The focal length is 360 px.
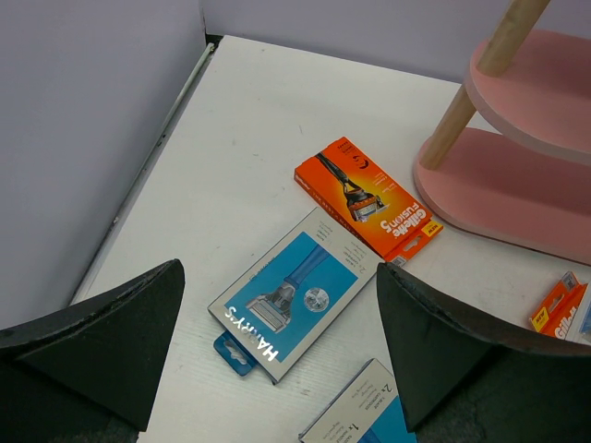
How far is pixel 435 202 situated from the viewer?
1.612ft

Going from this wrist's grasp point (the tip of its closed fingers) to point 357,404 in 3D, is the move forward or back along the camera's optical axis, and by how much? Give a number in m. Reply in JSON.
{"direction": "forward", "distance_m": 0.218}

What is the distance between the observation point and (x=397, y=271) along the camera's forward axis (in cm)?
12.9

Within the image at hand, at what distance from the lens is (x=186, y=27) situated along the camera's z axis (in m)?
0.61

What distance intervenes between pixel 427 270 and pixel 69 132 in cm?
46.5

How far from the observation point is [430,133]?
1.916ft

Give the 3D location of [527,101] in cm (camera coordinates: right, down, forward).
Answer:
(23.1, -12.2, 35.4)

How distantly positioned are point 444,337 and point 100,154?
500 mm

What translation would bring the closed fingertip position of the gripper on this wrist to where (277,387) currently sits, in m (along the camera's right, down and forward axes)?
(-0.013, 0.162, 0.253)

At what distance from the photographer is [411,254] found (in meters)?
0.47

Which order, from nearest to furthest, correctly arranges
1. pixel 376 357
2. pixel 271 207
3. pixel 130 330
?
pixel 130 330 < pixel 376 357 < pixel 271 207

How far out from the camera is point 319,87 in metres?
0.62

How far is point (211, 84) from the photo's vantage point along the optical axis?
0.61 metres

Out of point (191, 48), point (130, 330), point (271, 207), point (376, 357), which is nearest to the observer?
point (130, 330)

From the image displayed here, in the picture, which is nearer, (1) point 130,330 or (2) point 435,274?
(1) point 130,330

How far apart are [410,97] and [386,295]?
1.863ft

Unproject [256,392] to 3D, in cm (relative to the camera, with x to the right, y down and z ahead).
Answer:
(-4.1, 18.4, 39.8)

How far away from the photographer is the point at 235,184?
524 mm

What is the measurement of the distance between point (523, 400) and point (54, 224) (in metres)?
0.48

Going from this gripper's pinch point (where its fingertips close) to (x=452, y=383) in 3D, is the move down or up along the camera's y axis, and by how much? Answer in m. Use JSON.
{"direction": "down", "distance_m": 0.018}

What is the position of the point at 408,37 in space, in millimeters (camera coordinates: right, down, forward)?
(193, -316, 603)

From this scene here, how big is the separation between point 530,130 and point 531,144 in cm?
1.3

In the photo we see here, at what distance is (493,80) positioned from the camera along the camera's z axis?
14.42 inches

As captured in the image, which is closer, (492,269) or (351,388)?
(351,388)

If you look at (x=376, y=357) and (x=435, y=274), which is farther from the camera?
(x=435, y=274)

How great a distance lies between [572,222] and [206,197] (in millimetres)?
503

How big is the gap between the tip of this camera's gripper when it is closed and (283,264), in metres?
0.29
